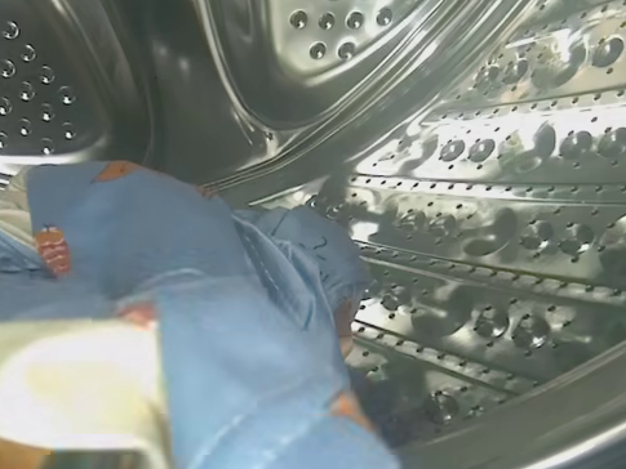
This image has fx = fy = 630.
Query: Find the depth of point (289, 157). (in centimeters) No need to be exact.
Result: 38 cm
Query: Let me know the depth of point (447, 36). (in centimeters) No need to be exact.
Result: 34 cm
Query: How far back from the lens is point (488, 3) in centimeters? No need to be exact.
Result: 33 cm
